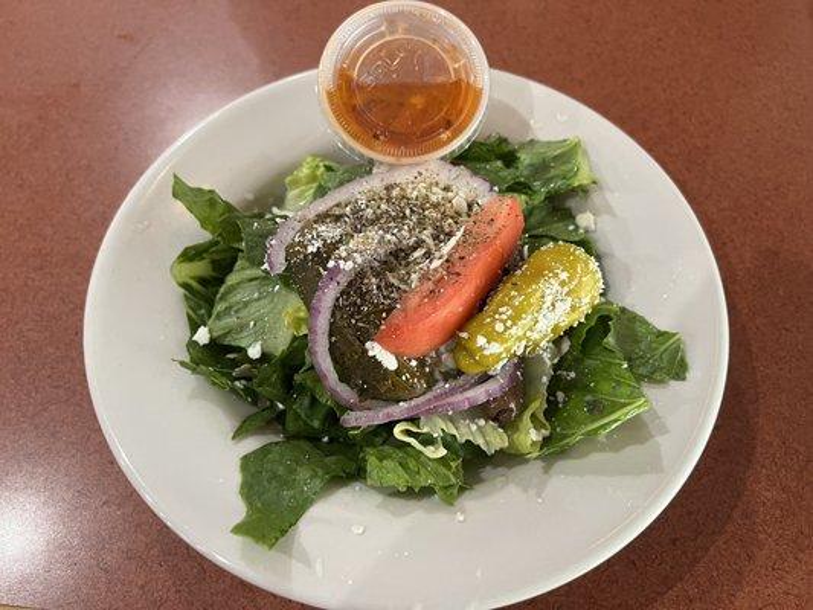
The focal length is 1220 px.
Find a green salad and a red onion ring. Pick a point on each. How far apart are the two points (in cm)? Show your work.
Green salad: at (414, 324), depth ≈ 42.5 cm
Red onion ring: at (441, 398), depth ≈ 44.0 cm
Gap in the image plane ≈ 2.9 cm
Depth gap = 44.0 - 42.5 = 1.5 cm
Distance = sqrt(gap in the image plane^2 + depth gap^2) = sqrt(2.9^2 + 1.5^2) = 3.3 cm
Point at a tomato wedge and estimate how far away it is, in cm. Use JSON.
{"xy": [455, 282], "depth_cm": 42.9}
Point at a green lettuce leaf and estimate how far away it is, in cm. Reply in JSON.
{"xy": [591, 388], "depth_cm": 44.7}
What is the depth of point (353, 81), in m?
0.489
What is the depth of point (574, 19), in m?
0.581
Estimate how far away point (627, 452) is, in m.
0.438
